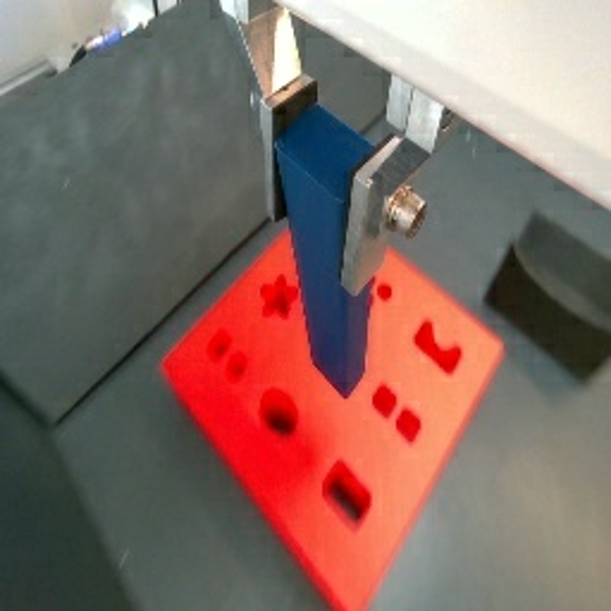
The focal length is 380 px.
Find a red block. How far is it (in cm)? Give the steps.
Position in the image: (344, 483)
Edges: (251, 495), (445, 295)
Apparent size = √((445 - 251)² + (495 - 295)²) = 279 px
Real size ≈ 23.2 cm
Depth = focal length × real size / apparent size = 380 × 23.2 / 279 = 31.6 cm
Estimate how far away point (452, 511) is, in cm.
33.1
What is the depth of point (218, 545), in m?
0.322
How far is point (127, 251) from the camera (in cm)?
39.1
